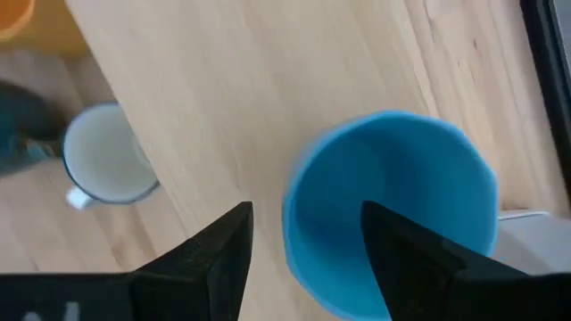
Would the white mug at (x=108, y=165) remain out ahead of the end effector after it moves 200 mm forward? no
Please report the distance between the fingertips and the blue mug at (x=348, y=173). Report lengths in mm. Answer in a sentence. The Euclidean distance from the gripper fingertips to the blue mug at (x=348, y=173) is 86 mm.
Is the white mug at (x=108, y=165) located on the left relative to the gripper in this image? yes
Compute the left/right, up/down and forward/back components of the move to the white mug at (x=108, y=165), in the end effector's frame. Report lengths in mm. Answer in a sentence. The hand-frame displacement from the fingertips to the white mug at (x=108, y=165) is 158 mm left, 32 mm down and 130 mm forward.
